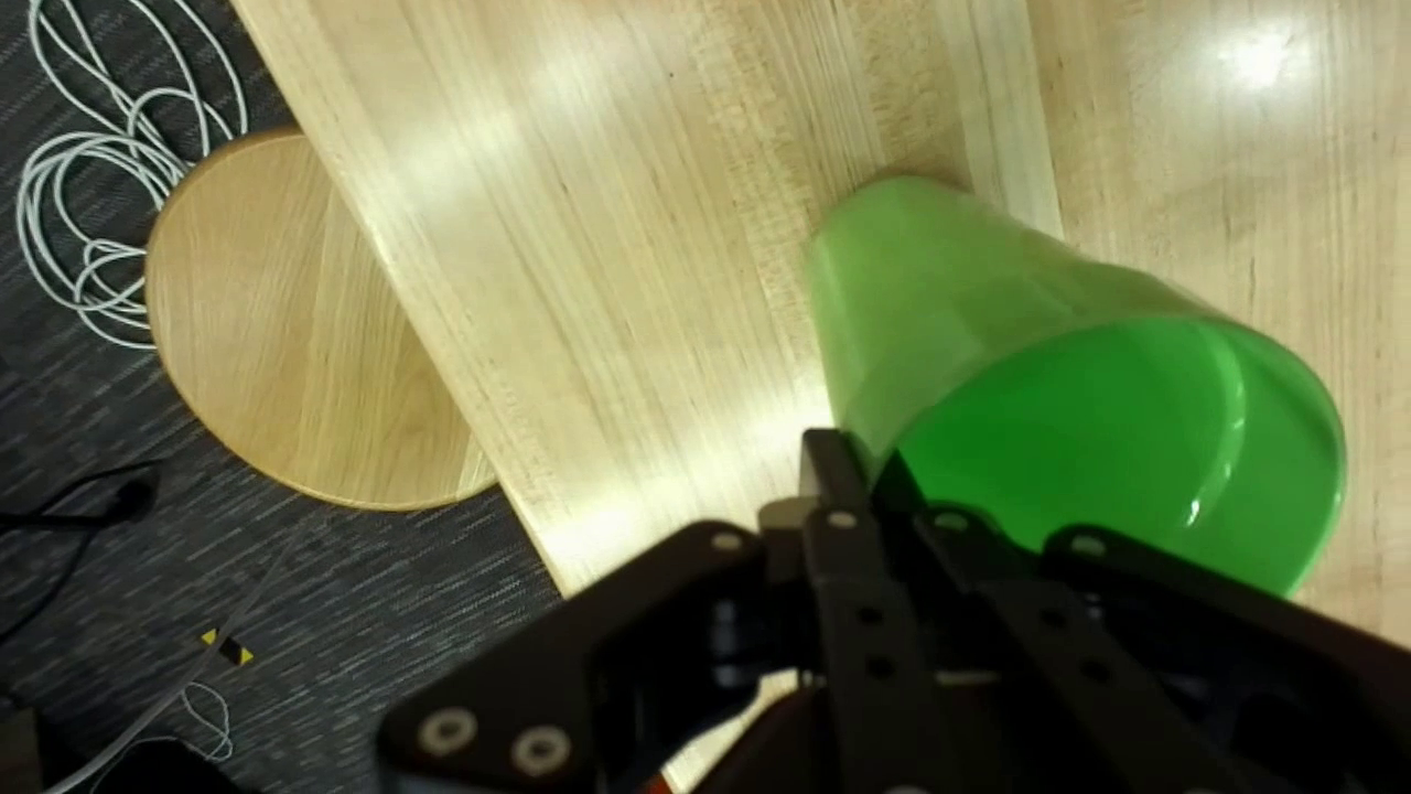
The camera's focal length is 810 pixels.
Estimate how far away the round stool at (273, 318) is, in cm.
64.5
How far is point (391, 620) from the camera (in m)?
1.672
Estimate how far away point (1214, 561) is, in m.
0.177
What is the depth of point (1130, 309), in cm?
13.9
